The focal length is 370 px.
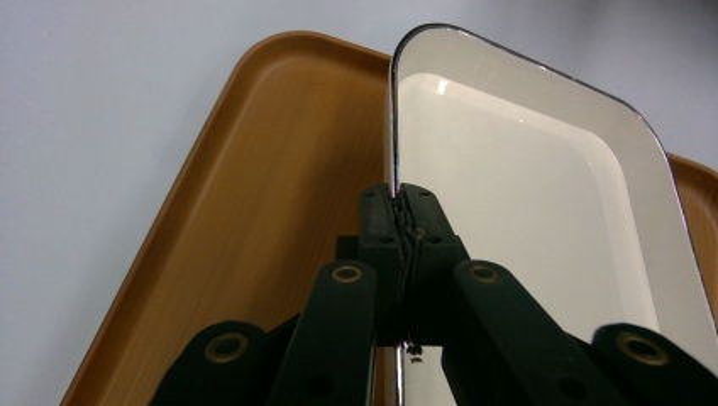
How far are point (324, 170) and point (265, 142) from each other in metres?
0.03

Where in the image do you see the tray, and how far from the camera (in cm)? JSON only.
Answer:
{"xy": [254, 210], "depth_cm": 16.7}

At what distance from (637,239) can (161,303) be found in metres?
0.21

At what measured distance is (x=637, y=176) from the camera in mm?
173

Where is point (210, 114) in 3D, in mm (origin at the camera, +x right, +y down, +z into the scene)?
(-68, -41, 168)

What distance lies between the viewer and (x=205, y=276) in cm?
15.7

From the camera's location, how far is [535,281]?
154mm

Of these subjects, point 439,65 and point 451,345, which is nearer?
point 451,345

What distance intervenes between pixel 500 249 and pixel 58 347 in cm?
18.5

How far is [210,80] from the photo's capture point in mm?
187

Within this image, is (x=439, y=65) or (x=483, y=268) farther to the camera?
(x=439, y=65)

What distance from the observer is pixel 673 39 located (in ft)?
0.72

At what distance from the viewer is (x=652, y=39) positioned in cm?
21.7

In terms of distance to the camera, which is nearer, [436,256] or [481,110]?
[436,256]

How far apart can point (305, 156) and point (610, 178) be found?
5.87 inches

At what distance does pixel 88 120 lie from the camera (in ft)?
0.58

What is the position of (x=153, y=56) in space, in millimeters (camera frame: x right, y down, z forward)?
(-106, -76, 188)

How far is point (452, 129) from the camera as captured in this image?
6.40 inches
